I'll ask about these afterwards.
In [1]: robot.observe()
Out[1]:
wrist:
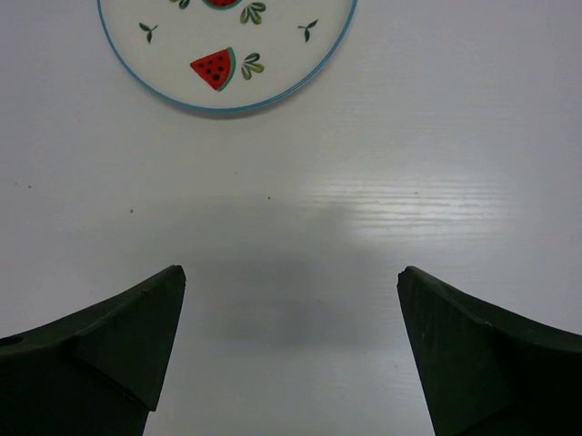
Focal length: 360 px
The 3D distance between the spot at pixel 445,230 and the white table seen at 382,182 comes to 0.061 m.
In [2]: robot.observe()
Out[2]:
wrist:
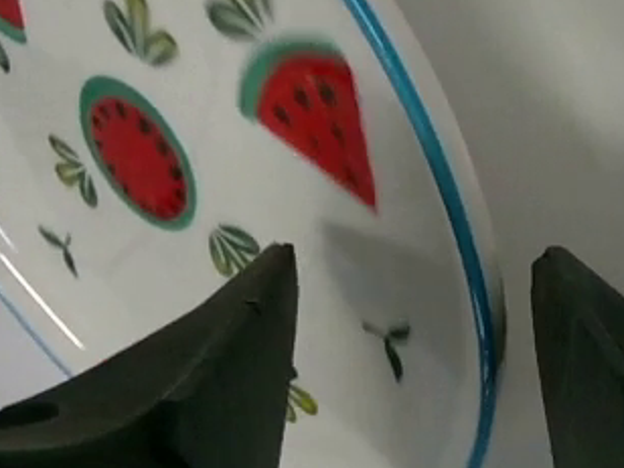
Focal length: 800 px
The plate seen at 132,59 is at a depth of 0.187 m.
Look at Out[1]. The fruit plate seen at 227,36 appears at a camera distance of 0.292 m.
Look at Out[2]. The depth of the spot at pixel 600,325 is 0.100 m.
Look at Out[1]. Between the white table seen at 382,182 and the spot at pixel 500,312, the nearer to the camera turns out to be the spot at pixel 500,312.
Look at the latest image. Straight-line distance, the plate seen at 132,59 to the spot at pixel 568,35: 0.098 m.
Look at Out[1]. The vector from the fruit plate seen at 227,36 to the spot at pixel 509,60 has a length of 0.223 m.
